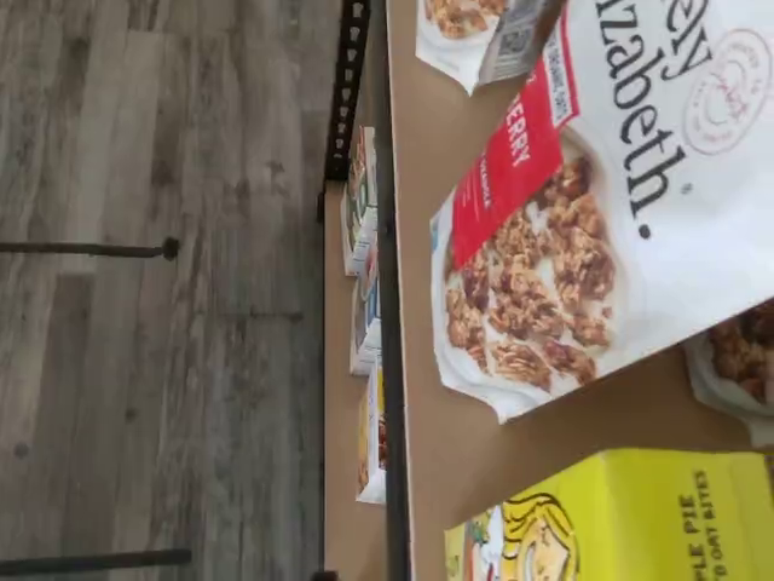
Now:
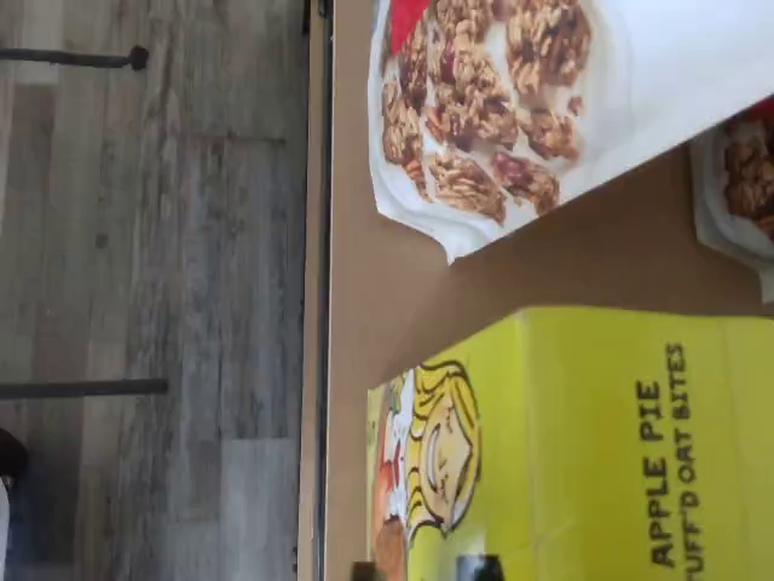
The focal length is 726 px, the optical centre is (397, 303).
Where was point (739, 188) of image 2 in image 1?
[723, 357]
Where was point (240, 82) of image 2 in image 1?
[261, 266]
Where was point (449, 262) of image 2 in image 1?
[500, 421]
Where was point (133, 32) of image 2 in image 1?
[166, 224]
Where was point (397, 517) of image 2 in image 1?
out of view
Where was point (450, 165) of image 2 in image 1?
[508, 349]
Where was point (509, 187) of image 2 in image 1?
[556, 365]
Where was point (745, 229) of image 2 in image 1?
[731, 389]
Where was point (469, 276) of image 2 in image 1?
[518, 433]
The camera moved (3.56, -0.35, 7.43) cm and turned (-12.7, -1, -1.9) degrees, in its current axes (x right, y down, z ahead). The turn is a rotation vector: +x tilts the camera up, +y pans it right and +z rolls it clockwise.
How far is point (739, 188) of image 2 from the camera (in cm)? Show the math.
Match in image 1: (723, 357)
Lens distortion: small
Corrected for the turn = (723, 357) rotated by (12.7, 1, 1.9) degrees = (741, 206)
Disparity in y = 206 − 188 = 18 px
Pixels from centre = 206 − 303 = -97 px
Depth = (focal length × move down − pixels from centre × move ahead) ÷ disparity = (726 × (-0.35) − (-97) × 7.43) ÷ 18 = (-254.1 − (-720.71)) ÷ 18 = 466.61 ÷ 18 = 25.9 cm
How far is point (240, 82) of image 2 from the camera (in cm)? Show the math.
Match in image 1: (261, 266)
Lens distortion: small
Corrected for the turn = (261, 266) rotated by (12.7, 1, 1.9) degrees = (273, 96)
Disparity in x = 273 − 240 = 33 px
Pixels from centre = 273 − 397 = -124 px
Depth = (focal length × move right − pixels from centre × move ahead) ÷ disparity = (726 × 3.56 − (-124) × 7.43) ÷ 33 = (2584.56 − (-921.32)) ÷ 33 = 3505.88 ÷ 33 = 106.2 cm
